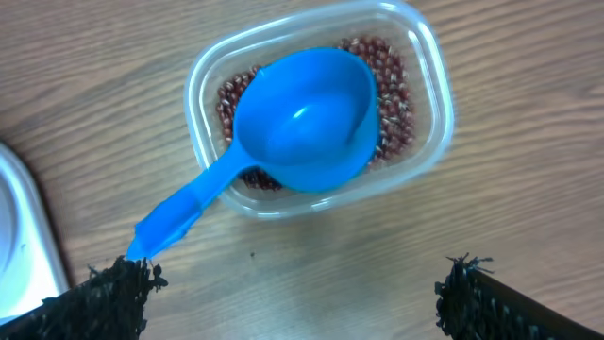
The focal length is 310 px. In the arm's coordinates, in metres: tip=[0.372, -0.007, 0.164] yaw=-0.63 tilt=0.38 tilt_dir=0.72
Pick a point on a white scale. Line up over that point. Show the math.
White scale: at (32, 272)
Where the gripper would land: (286, 216)
Offset right in the picture: about -0.190 m
Offset up in the picture: about -0.052 m
Picture right, in the arm's axes = (cos(yaw), sin(yaw)) = (cos(-0.63), sin(-0.63)) = (0.808, -0.589)
Picture up, in the arm's axes = (-sin(yaw), cos(yaw)) = (0.589, 0.808)
Move = offset right * picture right + offset up * picture up = -0.190 * (0.808, -0.589) + (-0.052) * (0.589, 0.808) = (-0.184, 0.070) m
Target = tip + move = (0.372, -0.007) + (-0.184, 0.070) = (0.188, 0.063) m
Length of the move = sqrt((-0.184)^2 + 0.070^2) = 0.197 m
Lined up before moving (within 0.02 m)? 0.197 >= 0.02, so no
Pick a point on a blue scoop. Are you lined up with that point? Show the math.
Blue scoop: at (307, 122)
Where the gripper would land: (286, 216)
Offset right in the picture: about 0.015 m
Offset up in the picture: about 0.061 m
Picture right, in the arm's axes = (cos(yaw), sin(yaw)) = (cos(-0.63), sin(-0.63)) = (0.808, -0.589)
Picture up, in the arm's axes = (-sin(yaw), cos(yaw)) = (0.589, 0.808)
Move = offset right * picture right + offset up * picture up = 0.015 * (0.808, -0.589) + 0.061 * (0.589, 0.808) = (0.048, 0.040) m
Target = tip + move = (0.372, -0.007) + (0.048, 0.040) = (0.420, 0.033) m
Length of the move = sqrt(0.048^2 + 0.040^2) = 0.062 m
Lined up (within 0.02 m)? 0.062 >= 0.02, so no
